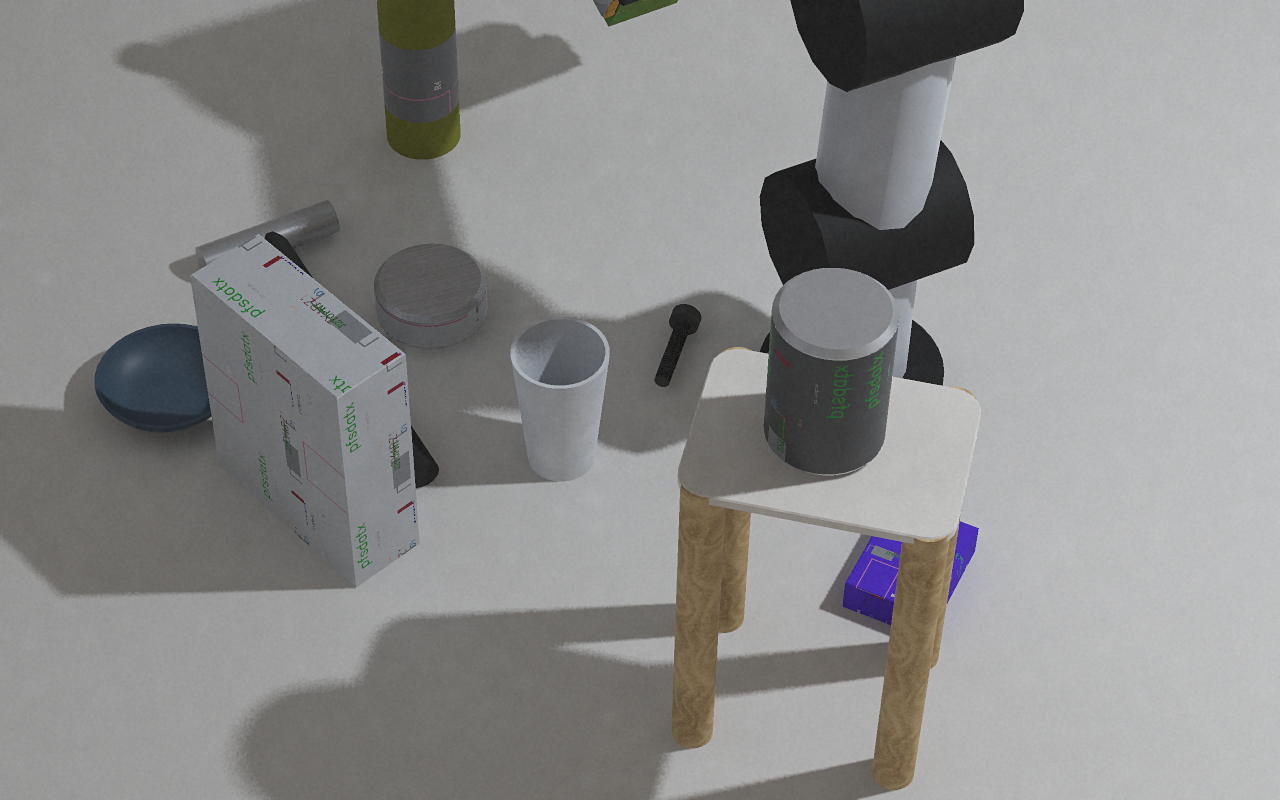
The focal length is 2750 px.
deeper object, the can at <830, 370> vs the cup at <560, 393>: The cup.
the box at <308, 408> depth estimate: 6.0 ft.
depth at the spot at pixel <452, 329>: 6.7 ft.
